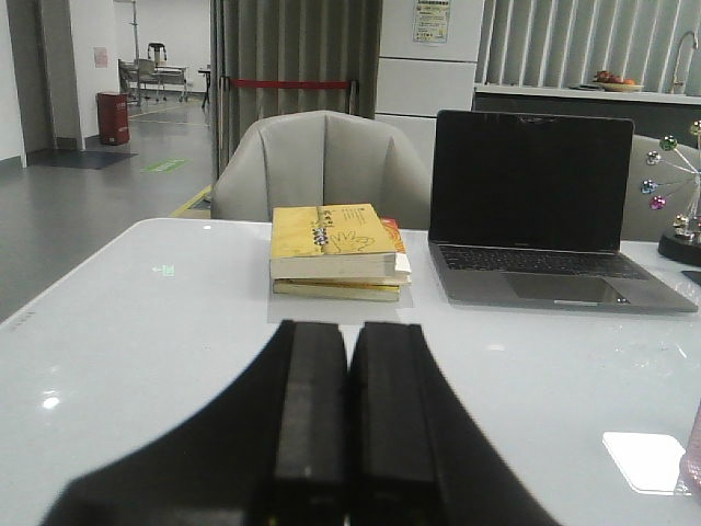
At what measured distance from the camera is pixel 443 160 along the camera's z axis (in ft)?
2.700

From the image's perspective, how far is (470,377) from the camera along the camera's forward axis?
0.494 metres

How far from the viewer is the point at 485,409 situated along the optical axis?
449mm

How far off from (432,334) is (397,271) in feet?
0.323

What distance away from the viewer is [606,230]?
845 millimetres

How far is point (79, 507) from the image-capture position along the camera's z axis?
5.6cm

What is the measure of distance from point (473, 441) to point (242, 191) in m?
1.062

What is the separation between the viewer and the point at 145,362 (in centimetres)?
49.3

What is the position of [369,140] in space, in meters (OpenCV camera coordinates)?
(0.041, -0.220, 1.205)

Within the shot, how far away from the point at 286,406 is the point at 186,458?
20 millimetres

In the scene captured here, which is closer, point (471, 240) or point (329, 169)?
point (471, 240)

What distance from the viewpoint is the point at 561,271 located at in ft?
2.449

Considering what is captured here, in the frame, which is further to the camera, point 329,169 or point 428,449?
point 329,169

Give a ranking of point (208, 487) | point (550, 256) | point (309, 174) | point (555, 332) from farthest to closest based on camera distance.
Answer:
point (309, 174), point (550, 256), point (555, 332), point (208, 487)

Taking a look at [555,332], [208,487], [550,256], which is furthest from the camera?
[550,256]

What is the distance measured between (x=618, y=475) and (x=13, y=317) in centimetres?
57.8

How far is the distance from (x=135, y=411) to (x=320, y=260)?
0.814ft

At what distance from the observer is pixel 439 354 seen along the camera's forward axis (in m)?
0.531

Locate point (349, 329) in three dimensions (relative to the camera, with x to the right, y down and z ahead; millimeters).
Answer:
(-1, 96, 569)

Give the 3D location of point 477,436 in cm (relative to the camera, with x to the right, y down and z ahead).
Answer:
(1.8, 2.9, 7.9)

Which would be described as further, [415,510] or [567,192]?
[567,192]

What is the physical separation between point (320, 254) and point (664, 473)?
1.205 ft

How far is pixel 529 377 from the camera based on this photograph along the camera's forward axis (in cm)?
49.9
